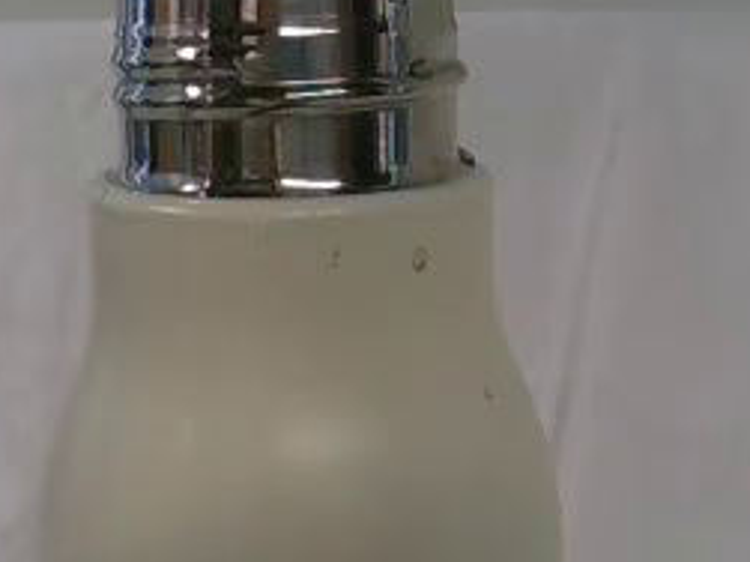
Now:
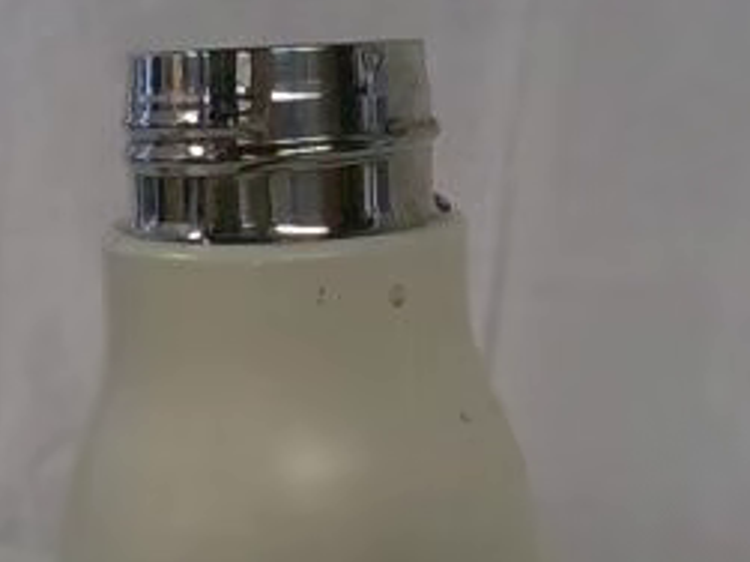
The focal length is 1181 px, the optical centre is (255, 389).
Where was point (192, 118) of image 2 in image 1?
moved
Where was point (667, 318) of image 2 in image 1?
[727, 467]
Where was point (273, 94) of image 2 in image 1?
moved
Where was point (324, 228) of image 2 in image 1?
moved
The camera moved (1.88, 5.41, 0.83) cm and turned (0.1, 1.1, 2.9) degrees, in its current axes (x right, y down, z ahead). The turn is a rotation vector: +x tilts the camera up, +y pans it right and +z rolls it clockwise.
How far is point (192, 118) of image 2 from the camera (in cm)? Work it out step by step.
Same point in image 1: it moved, so can't triangulate
Depth by eye ≈ 14.8 cm
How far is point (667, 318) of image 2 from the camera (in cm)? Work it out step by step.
Same point in image 1: (727, 467)
Lens distortion: small
With the camera's turn undone = (727, 467) rotated by (-0.1, -1.1, -2.9) degrees = (704, 445)
Disparity in y = 445 - 318 = 127 px
Pixels from centre = 445 - 389 = 56 px
Depth = (focal length × move down - pixels from centre × move ahead) / disparity = (1181 × 5.41 - 56 × 0.83) / 127 = (6389.21 - 46.48) / 127 = 6342.73 / 127 = 49.9 cm
